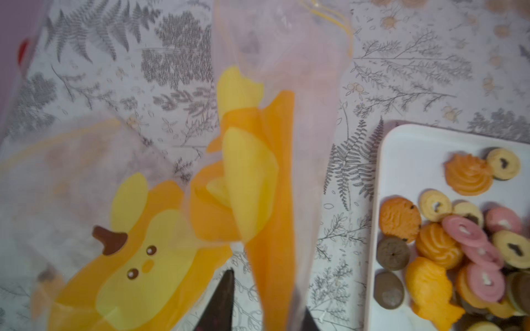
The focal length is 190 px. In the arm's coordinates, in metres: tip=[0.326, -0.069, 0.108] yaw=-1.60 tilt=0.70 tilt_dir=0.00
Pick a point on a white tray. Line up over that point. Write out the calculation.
White tray: pixel (416, 148)
Spot straight below the gripper: (260, 248)
Gap right in the image ≈ 0.167 m
Gap up in the image ≈ 0.096 m
Image right, in the arm's axes = (cos(yaw), sin(yaw)) = (cos(-1.60), sin(-1.60)) = (-0.029, -1.000)
Image up, in the arm's axes = (-sin(yaw), cos(yaw)) = (1.000, -0.029)
Move = gap right × image right + gap up × image up = 0.167 × (-0.029, -1.000) + 0.096 × (1.000, -0.029) = (0.091, -0.170) m
New position = tip + move = (0.326, -0.069) + (0.091, -0.170) = (0.417, -0.239) m
Length of the move = √(0.091² + (-0.170)²) = 0.193 m
Lined up before moving (within 0.02 m)? 0.193 ≥ 0.02, so no
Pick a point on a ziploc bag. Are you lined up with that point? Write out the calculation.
Ziploc bag: pixel (91, 194)
Spot straight below the gripper: (260, 248)
Gap right in the image ≈ -0.187 m
Gap up in the image ≈ 0.053 m
Image right, in the arm's axes = (cos(yaw), sin(yaw)) = (cos(-1.60), sin(-1.60)) = (-0.029, -1.000)
Image up, in the arm's axes = (-sin(yaw), cos(yaw)) = (1.000, -0.029)
Move = gap right × image right + gap up × image up = -0.187 × (-0.029, -1.000) + 0.053 × (1.000, -0.029) = (0.058, 0.185) m
New position = tip + move = (0.326, -0.069) + (0.058, 0.185) = (0.384, 0.116) m
Length of the move = √(0.058² + 0.185²) = 0.194 m
Lined up (within 0.02 m)? 0.194 ≥ 0.02, so no
